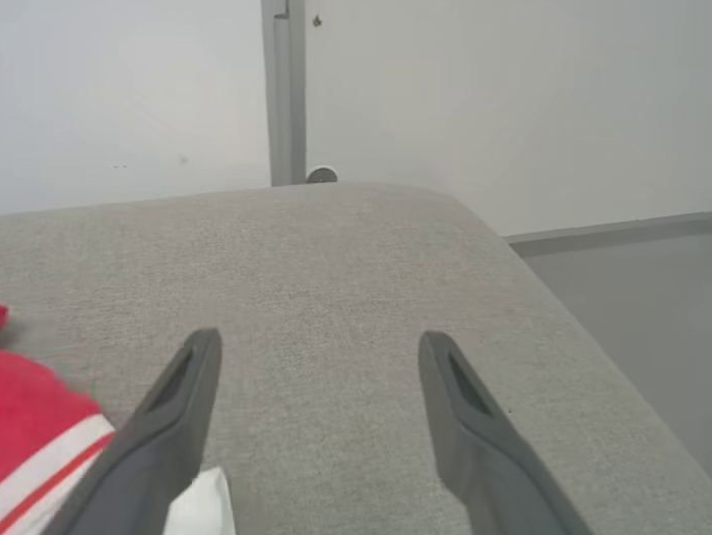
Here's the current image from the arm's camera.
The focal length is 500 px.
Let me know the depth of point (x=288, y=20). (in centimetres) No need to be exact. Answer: 52cm
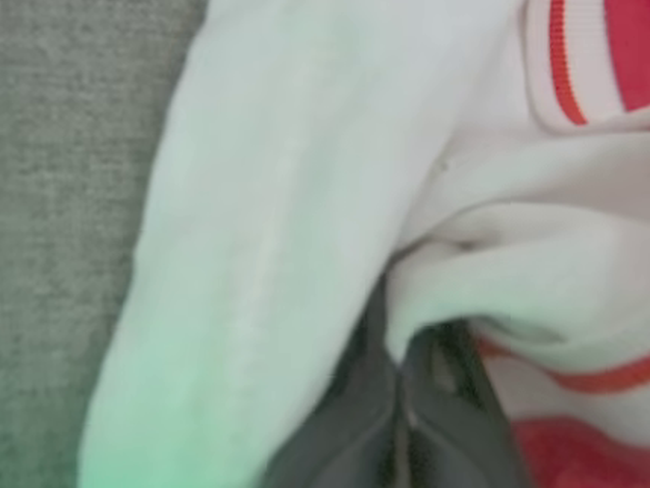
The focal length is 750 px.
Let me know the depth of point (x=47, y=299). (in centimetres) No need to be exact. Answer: 10cm
